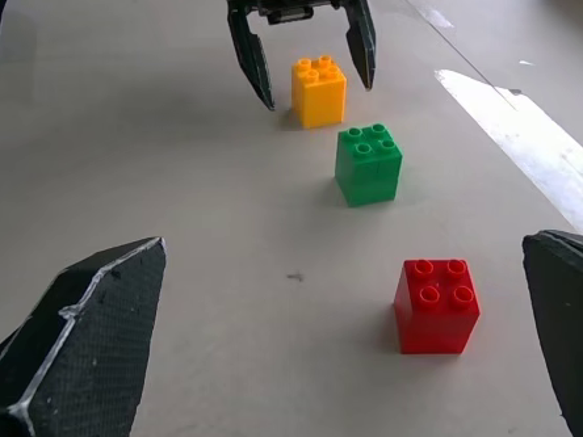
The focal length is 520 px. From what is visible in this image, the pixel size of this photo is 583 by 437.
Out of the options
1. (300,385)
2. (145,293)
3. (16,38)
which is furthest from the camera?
(16,38)

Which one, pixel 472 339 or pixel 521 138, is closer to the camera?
pixel 472 339

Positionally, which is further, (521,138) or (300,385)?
(521,138)

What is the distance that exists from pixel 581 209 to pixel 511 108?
107 millimetres

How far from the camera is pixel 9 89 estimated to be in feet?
1.344

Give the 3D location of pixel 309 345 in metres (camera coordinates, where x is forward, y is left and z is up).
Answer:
(0.255, -0.009, -0.062)

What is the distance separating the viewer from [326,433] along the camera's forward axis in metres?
0.227

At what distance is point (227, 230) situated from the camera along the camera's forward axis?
1.005ft

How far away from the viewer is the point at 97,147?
0.360 metres

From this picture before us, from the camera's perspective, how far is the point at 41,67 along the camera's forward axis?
1.417ft

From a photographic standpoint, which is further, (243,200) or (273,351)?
(243,200)

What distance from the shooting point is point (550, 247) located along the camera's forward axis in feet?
0.295

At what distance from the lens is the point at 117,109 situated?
389 mm

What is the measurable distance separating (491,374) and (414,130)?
186 mm

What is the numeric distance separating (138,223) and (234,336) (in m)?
0.098

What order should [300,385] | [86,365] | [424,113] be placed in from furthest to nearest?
[424,113] → [300,385] → [86,365]

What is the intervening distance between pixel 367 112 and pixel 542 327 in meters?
0.308

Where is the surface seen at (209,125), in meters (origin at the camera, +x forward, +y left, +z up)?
(0.373, 0.059, 0.067)

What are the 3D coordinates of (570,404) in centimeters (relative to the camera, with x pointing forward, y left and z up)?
(8.1, -4.4, -3.0)

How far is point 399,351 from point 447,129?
0.184 metres

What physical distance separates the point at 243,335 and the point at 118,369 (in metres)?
0.184

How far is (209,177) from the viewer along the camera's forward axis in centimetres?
33.7

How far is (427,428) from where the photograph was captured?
22.7cm
